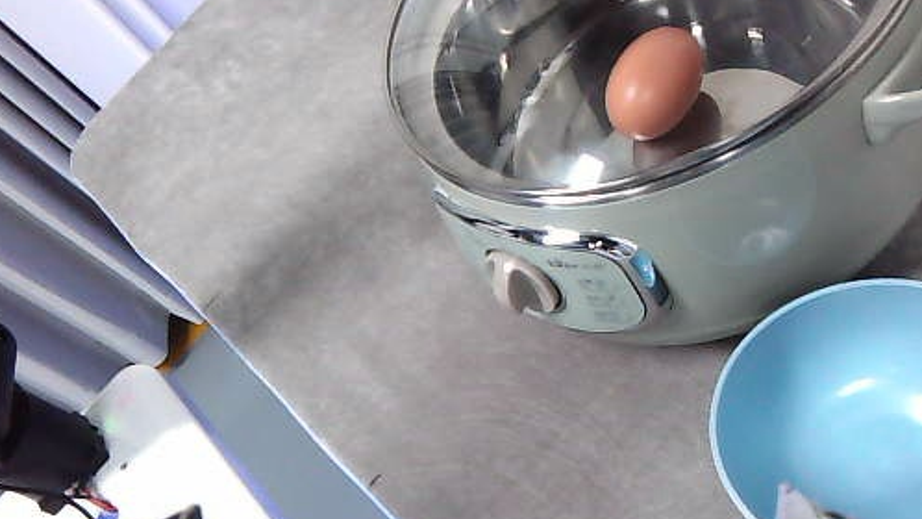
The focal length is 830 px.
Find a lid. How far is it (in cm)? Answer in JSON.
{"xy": [510, 54], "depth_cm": 45.1}
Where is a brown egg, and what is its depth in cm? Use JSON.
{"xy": [656, 80], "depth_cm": 39.5}
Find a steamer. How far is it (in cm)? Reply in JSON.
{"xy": [713, 223], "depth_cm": 31.8}
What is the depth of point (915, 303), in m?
0.329
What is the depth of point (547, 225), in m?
0.335
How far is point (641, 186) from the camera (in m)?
0.307
